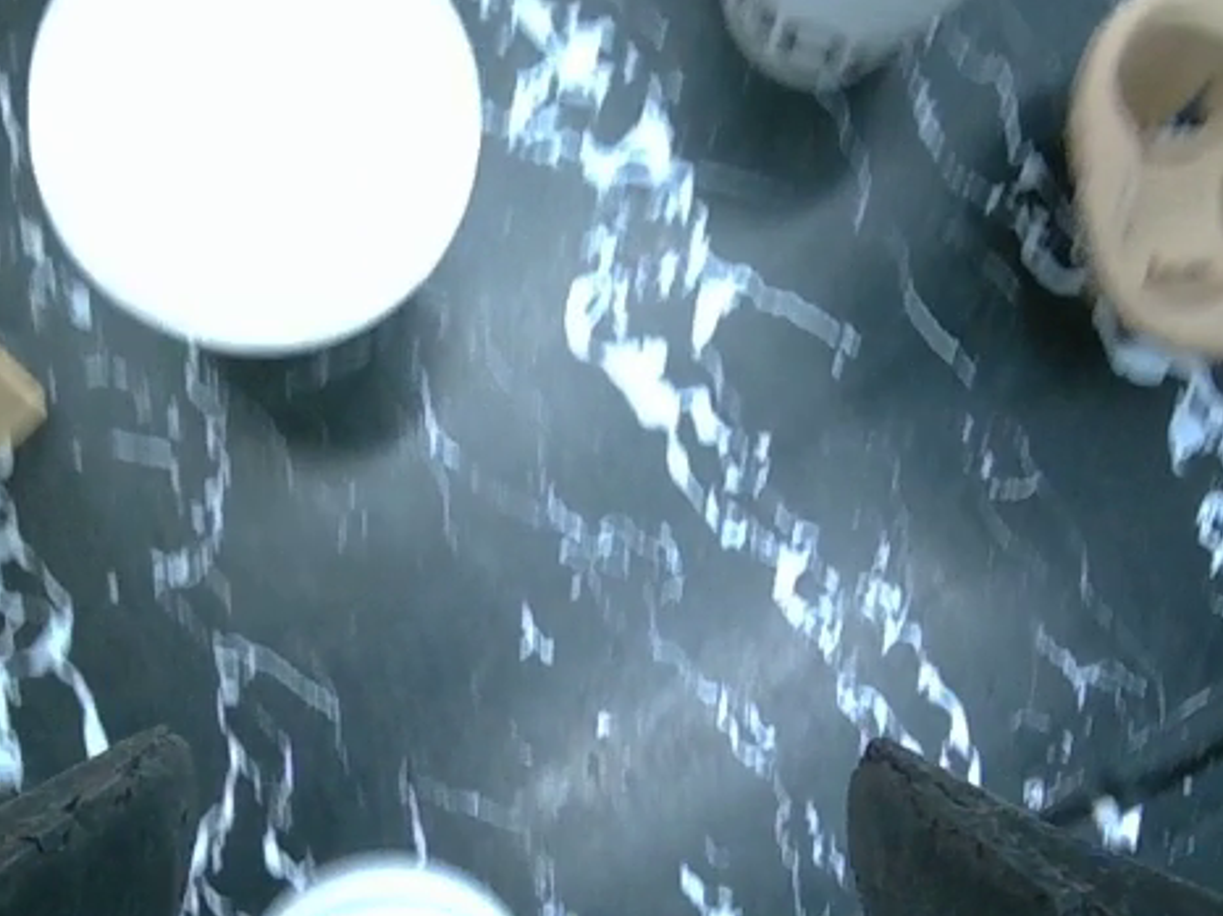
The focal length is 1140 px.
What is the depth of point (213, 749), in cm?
33.8
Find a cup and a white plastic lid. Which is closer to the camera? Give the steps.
Cup: at (822, 56), depth ~ 33.1 cm
White plastic lid: at (250, 108), depth ~ 22.5 cm
Depths: 22.5 < 33.1
Closer: white plastic lid
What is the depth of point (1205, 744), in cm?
37.1
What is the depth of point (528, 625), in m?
0.346
